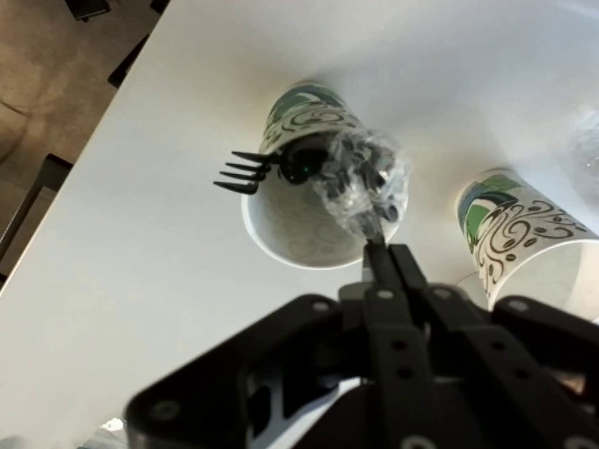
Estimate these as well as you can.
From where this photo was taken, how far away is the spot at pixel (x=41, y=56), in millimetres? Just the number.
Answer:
1167
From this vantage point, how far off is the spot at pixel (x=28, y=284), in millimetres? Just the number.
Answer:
411
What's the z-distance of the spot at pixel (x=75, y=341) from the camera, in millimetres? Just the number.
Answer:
456
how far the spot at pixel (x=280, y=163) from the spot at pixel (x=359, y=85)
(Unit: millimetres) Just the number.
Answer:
131
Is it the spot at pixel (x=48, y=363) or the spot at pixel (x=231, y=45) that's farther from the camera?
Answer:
spot at pixel (x=48, y=363)
